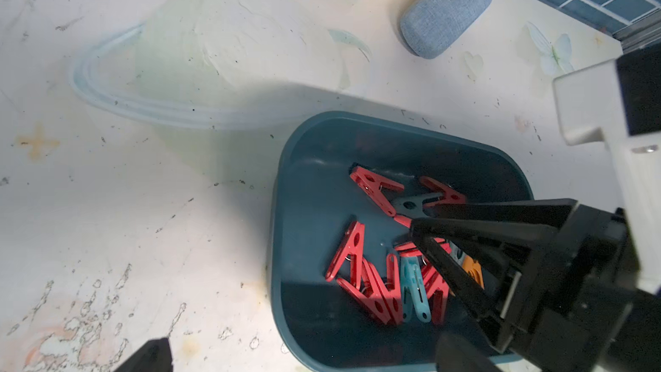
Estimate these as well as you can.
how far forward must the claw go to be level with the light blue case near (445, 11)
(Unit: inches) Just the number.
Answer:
11.8
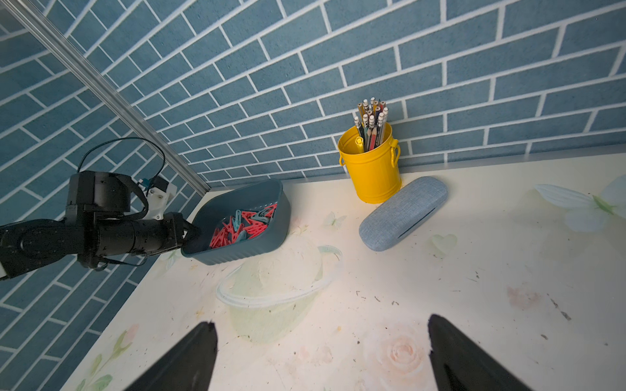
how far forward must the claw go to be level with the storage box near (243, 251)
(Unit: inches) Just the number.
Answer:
12.3
